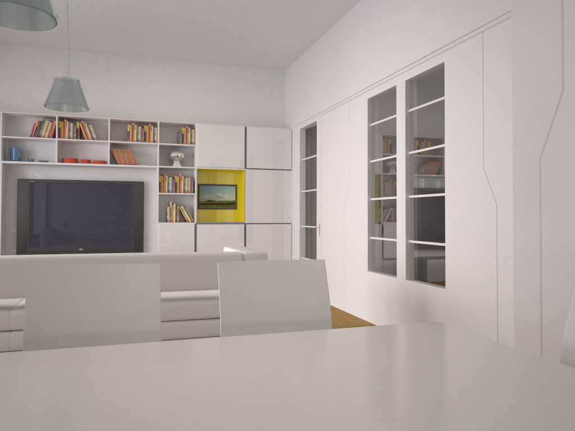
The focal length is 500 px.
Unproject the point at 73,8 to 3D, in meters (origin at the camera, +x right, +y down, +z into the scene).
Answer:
(-2.46, -2.26, 5.74)

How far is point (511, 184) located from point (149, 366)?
280 centimetres

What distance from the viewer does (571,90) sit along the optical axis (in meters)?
2.68

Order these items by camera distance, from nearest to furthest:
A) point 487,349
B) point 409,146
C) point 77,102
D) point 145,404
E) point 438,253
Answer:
point 145,404 → point 487,349 → point 438,253 → point 409,146 → point 77,102

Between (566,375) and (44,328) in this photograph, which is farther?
(44,328)

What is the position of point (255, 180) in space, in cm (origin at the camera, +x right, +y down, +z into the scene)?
(-48, -37, 757)

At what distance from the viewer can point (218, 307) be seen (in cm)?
354

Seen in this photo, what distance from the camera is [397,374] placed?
4.10ft

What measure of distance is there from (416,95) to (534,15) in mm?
1599

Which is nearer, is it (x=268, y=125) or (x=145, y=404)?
(x=145, y=404)

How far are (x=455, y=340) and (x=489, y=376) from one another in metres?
0.36

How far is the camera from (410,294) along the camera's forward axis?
449cm

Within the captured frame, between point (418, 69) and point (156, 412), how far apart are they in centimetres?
403

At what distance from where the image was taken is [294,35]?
6.57m

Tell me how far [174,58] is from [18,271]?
5.11 meters

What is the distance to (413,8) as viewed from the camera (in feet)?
14.7

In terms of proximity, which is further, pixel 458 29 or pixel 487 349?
pixel 458 29

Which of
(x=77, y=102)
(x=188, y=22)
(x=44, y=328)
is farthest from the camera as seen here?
(x=188, y=22)

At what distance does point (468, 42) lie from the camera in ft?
12.3

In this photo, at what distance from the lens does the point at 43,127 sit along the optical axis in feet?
22.2

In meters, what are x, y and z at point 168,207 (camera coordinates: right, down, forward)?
(-1.73, 0.04, 7.21)

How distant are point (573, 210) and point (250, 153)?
5.37 metres

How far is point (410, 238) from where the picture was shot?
15.0 ft
